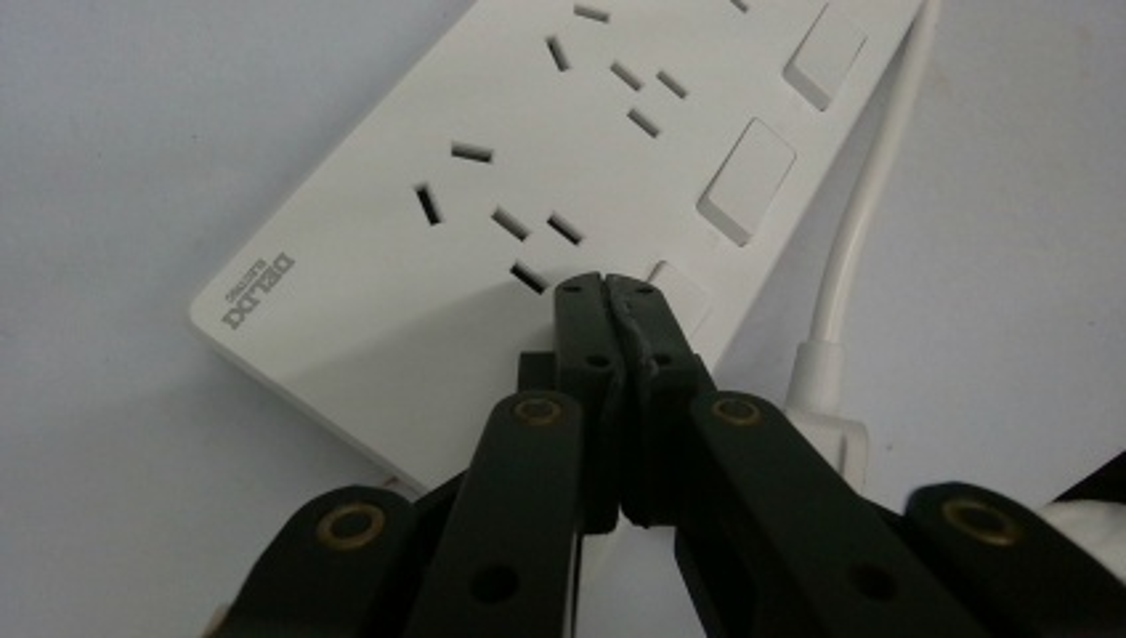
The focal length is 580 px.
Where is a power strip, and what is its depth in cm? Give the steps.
Pixel: (606, 136)
Endpoints: (435, 48), (734, 332)
Apparent size = √((734 - 435)² + (332 - 48)²) = 412 px
Real size ≈ 8.6 cm
Depth = focal length · real size / apparent size = 580 · 8.6 / 412 = 12.1 cm
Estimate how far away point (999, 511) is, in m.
0.059
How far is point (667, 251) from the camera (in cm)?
12.4
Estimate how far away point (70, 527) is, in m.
0.105
